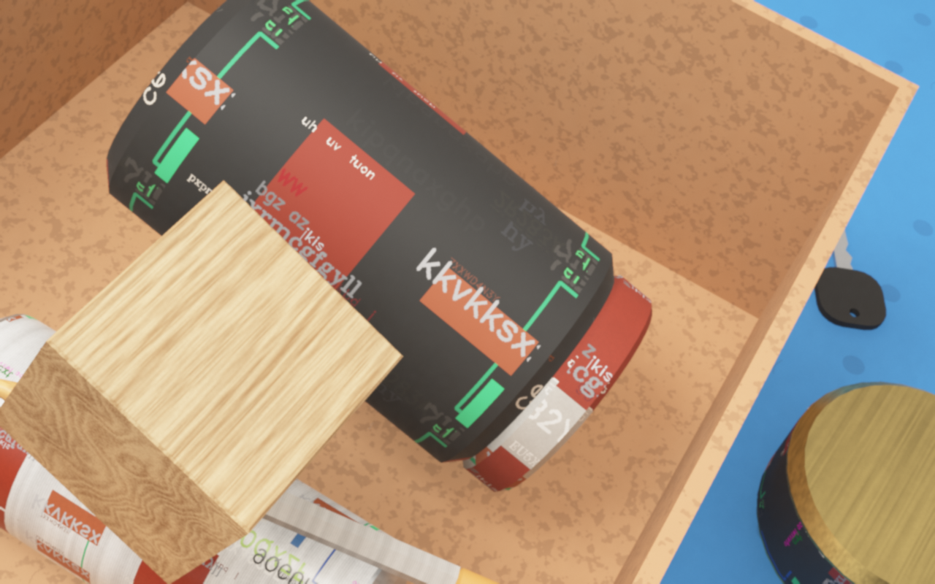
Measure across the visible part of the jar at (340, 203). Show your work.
Real size ≈ 15.0 cm
Opposite edges: (166, 62), (593, 409)
Size in the image = √((593 - 166)² + (409 - 62)²) = 550 px
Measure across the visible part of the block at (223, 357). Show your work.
Real size ≈ 8.2 cm
Opposite edges: (82, 503), (312, 267)
Size in the image = √((312 - 82)² + (503 - 267)²) = 330 px
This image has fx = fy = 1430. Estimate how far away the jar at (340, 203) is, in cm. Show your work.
Depth = focal length · real size / size in the image = 1430 · 15.0 / 550 = 39.0 cm
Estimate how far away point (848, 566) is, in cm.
42.3
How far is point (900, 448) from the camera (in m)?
0.451
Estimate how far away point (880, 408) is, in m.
0.460
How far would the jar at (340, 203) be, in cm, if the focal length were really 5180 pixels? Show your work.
Depth = focal length · real size / size in the image = 5180 · 15.0 / 550 = 141.3 cm
